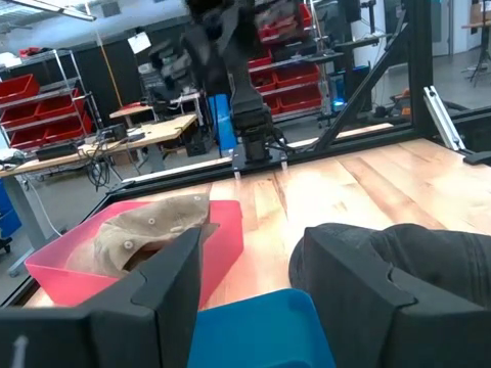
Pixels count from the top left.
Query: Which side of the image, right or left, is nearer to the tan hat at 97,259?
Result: left
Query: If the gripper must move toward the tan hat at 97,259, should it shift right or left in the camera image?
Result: left
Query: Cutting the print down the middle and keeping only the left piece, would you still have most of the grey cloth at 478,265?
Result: no
